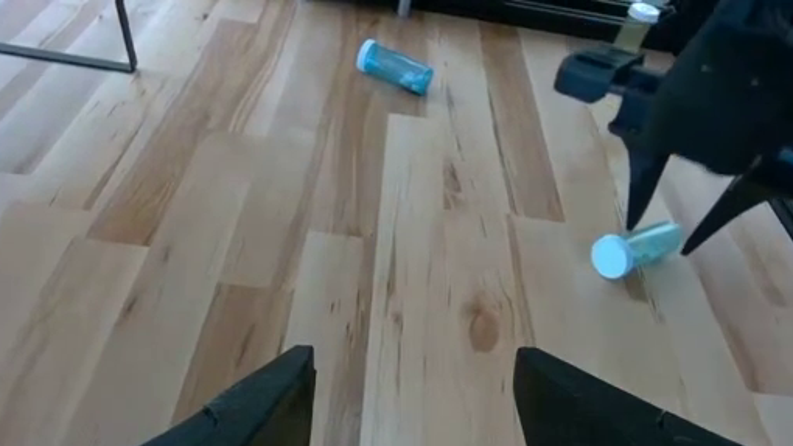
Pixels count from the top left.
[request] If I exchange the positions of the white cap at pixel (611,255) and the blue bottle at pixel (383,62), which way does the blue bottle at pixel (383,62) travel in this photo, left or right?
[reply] right
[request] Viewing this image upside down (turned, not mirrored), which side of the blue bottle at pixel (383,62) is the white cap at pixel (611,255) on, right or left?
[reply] left
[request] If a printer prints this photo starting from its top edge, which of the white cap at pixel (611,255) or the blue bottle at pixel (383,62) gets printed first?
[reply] the blue bottle
